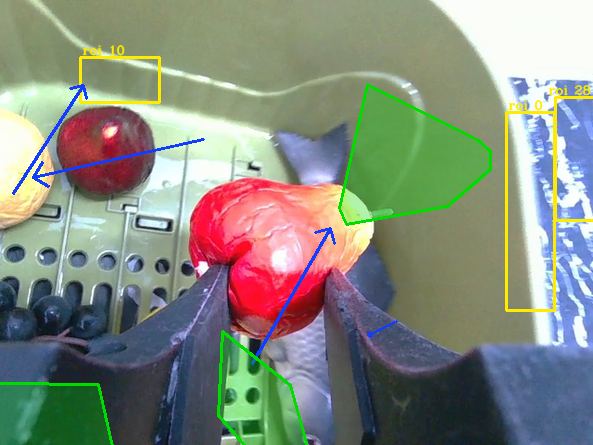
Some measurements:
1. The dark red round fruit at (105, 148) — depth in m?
The depth is 0.193 m.
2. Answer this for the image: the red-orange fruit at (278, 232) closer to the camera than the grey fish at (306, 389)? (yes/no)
Yes.
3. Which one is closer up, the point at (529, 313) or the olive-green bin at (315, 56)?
That's the point at (529, 313).
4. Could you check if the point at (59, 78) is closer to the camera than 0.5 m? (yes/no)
Yes.
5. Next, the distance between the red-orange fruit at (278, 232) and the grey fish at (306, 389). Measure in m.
Somewhere around 0.136 m.
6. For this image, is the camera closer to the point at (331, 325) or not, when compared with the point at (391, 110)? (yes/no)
Yes.
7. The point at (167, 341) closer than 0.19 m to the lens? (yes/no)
Yes.
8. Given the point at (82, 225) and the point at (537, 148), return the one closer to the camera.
The point at (82, 225), by the look of it.
